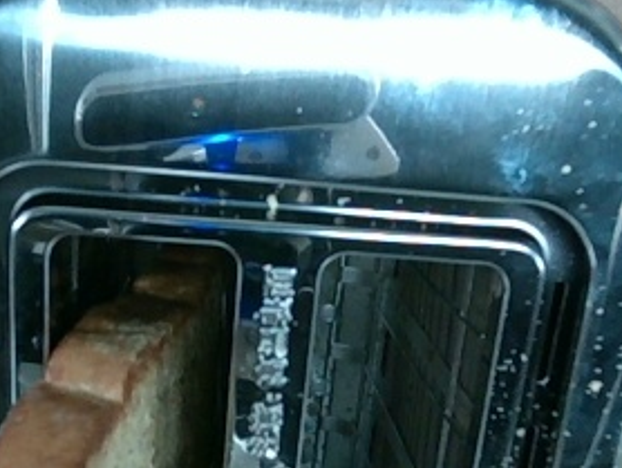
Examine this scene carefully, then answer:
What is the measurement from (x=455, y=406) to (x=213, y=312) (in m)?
0.058

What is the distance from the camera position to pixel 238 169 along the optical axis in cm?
15.9

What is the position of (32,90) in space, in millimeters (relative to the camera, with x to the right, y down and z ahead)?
(-49, -25, 153)

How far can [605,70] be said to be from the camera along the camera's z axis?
0.535 ft

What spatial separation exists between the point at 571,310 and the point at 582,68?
4.5 cm

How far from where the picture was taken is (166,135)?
157 mm

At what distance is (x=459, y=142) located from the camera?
0.162 metres

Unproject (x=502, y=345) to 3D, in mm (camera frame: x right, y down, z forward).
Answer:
(38, 22, 174)

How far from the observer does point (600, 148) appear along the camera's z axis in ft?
0.542

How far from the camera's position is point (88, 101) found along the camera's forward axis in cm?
15.4

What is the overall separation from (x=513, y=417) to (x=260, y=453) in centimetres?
5.2

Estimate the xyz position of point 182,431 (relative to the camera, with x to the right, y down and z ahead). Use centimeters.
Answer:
(-2.9, 4.4, 18.9)

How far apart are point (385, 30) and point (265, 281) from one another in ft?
0.163

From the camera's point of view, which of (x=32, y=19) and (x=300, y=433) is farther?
(x=300, y=433)

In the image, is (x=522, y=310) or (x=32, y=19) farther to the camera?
(x=522, y=310)

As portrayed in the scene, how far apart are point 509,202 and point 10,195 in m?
0.092

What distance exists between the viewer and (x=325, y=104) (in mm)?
158

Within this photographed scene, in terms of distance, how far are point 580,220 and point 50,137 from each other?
0.324ft

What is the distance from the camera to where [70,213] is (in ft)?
0.525

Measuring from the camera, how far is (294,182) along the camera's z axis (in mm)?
161
